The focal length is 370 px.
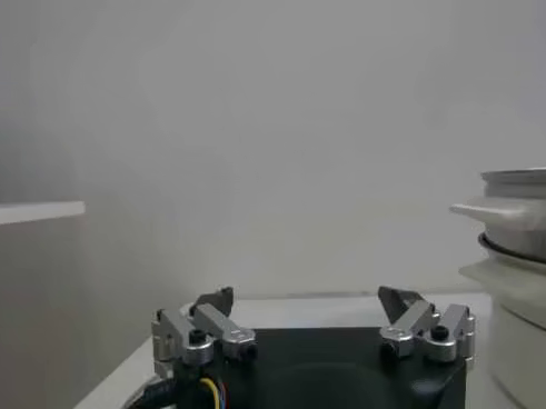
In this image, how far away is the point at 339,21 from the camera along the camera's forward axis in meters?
0.648

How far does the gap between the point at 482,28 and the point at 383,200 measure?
34.2 cm

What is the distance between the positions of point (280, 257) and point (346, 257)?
0.126m

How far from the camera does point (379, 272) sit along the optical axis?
2.241 feet

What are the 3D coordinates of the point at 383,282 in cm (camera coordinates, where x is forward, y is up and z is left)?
(68.3, -14.9, -21.0)

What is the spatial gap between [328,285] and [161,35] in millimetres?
568

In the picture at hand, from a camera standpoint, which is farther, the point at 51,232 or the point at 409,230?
the point at 51,232

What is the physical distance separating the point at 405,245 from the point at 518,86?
340 mm

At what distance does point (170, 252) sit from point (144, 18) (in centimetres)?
44.9

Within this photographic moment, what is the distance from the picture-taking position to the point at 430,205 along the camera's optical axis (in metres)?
0.657

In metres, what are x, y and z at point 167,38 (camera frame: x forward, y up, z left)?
(0.693, 0.311, 0.197)

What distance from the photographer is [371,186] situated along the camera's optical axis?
26.34 inches

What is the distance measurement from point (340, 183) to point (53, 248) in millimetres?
602

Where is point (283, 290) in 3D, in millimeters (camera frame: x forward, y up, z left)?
(713, -168, -20)

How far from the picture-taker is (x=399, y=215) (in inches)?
26.27

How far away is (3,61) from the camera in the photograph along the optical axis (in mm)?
743

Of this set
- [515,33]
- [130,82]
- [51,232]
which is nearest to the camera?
[515,33]

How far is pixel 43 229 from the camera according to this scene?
76.9 cm

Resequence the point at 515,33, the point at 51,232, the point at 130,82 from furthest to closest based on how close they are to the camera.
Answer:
the point at 51,232 → the point at 130,82 → the point at 515,33

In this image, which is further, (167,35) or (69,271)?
(69,271)

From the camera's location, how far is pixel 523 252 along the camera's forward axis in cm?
30.1

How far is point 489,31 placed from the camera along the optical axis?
0.615 meters
